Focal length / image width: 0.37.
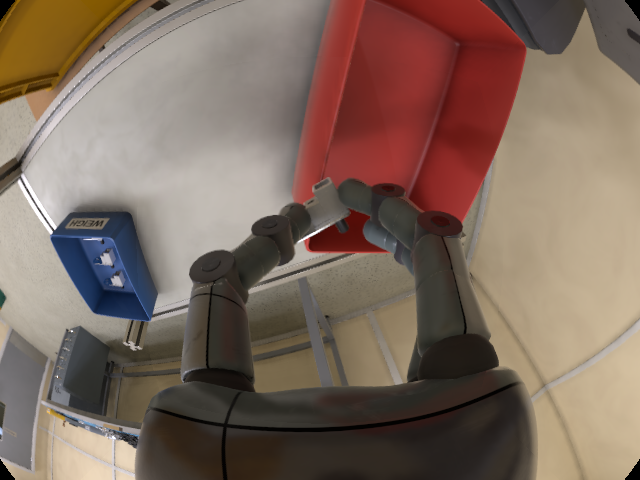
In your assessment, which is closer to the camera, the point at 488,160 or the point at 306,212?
the point at 306,212

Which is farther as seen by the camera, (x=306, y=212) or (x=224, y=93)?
(x=224, y=93)

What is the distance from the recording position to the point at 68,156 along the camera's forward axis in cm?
14.9

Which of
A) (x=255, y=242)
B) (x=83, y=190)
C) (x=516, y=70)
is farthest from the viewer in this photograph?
(x=83, y=190)

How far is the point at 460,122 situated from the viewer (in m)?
0.20

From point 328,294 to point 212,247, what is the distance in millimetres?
1269

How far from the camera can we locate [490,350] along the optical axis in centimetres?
3.5

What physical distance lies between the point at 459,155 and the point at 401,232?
0.625ft

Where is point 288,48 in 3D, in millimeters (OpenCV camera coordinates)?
(-29, -177, 164)

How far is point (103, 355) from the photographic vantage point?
1.33 metres

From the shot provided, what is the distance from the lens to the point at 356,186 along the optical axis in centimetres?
11.0

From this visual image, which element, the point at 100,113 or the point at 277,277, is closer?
the point at 100,113

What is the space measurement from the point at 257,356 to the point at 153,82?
1.71 metres

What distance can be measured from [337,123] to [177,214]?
210mm

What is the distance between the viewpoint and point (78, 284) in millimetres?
205

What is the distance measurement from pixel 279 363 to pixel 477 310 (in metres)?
1.75

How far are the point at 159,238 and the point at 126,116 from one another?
0.16 meters

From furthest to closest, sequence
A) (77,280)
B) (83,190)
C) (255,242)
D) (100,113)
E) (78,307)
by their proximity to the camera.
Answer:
1. (78,307)
2. (77,280)
3. (83,190)
4. (100,113)
5. (255,242)

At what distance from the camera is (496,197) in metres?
1.12

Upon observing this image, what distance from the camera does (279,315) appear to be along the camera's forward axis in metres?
1.53

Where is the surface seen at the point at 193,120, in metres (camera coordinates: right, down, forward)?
(-0.124, -0.117, 0.185)

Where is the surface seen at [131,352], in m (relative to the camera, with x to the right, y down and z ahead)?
(-1.825, 1.089, 1.555)

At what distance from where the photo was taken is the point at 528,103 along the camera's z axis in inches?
24.81
